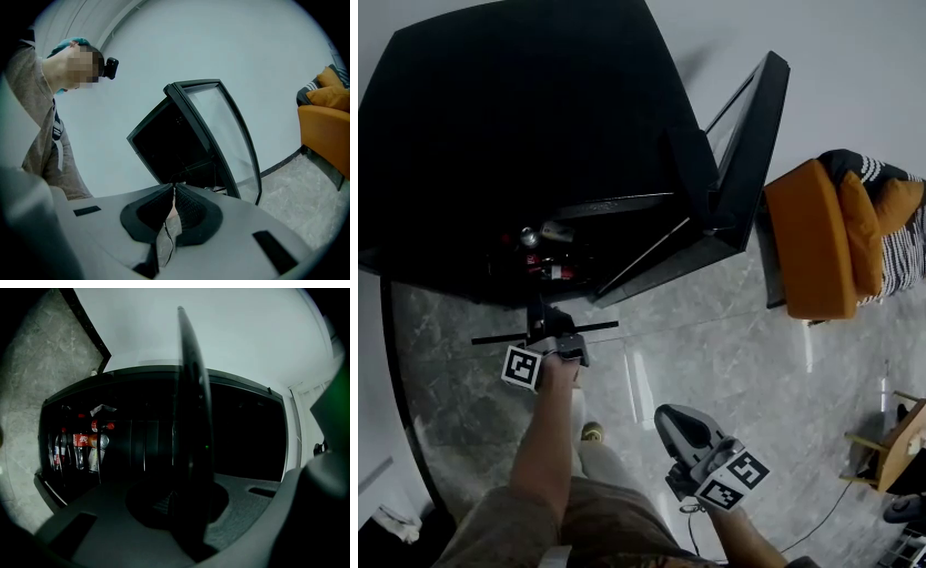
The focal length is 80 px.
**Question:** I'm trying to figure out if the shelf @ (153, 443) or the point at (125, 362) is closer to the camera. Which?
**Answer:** The shelf @ (153, 443)

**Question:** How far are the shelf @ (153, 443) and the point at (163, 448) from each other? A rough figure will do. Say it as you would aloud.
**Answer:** Two inches

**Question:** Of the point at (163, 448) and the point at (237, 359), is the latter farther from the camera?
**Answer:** Yep

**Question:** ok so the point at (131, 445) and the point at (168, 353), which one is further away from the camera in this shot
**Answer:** The point at (168, 353)

